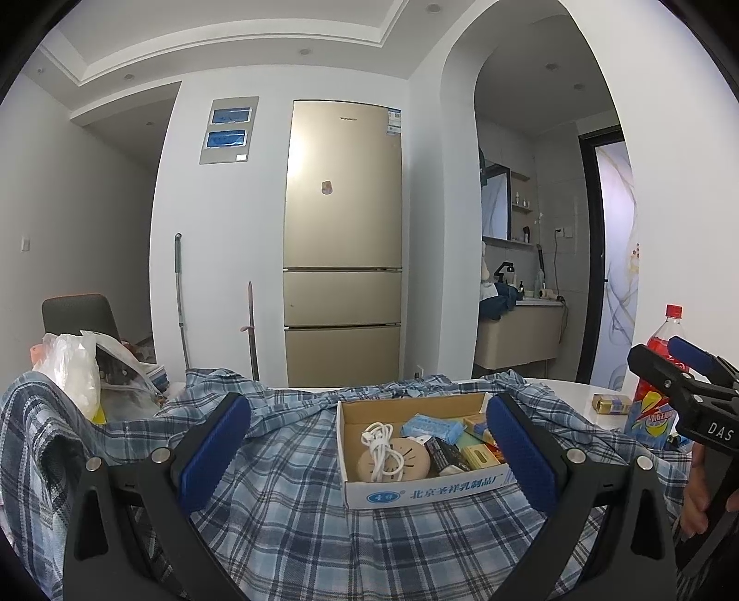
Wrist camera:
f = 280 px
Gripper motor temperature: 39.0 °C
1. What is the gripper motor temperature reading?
39.0 °C
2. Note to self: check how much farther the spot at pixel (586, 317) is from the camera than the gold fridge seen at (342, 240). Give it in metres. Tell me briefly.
Close to 0.47 m.
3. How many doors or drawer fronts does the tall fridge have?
The fridge has three fronts.
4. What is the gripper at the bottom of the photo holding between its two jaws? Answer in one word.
Nothing
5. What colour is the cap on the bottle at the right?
The bottle cap is red.
